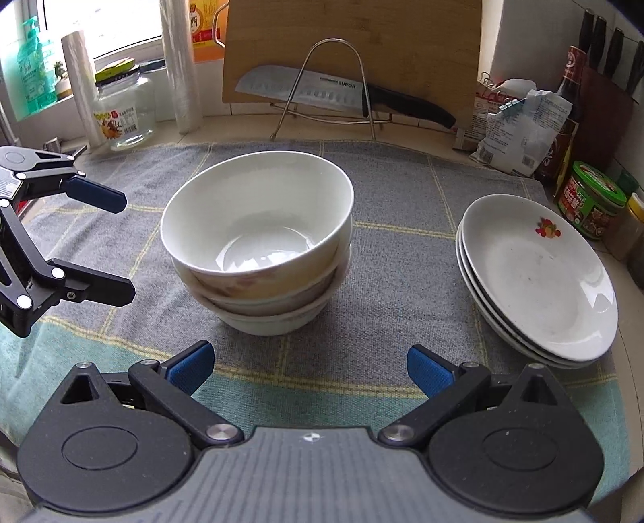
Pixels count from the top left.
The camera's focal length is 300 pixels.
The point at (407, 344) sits 20.6 centimetres from the camera.
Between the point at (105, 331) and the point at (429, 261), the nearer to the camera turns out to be the point at (105, 331).
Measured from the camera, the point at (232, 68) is 33.9 centimetres away.
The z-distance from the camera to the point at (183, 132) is 42.8 centimetres.
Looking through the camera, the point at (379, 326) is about 21.5 centimetres away.
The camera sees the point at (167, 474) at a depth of 3.8 centimetres.
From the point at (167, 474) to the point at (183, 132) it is 51.0 centimetres.
